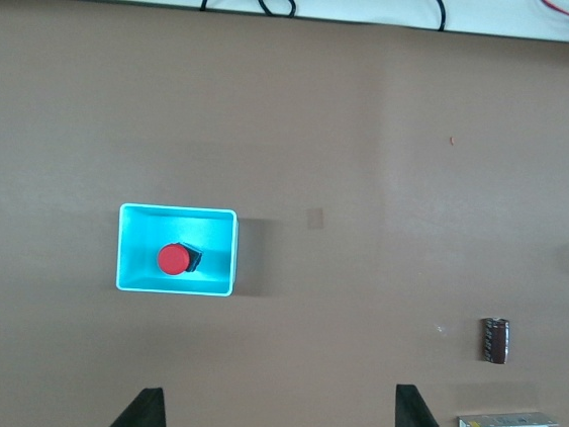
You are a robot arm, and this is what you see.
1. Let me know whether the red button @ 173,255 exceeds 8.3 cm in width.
no
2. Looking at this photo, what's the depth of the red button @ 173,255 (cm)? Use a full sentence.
The camera is separated from the red button @ 173,255 by 47.6 cm.
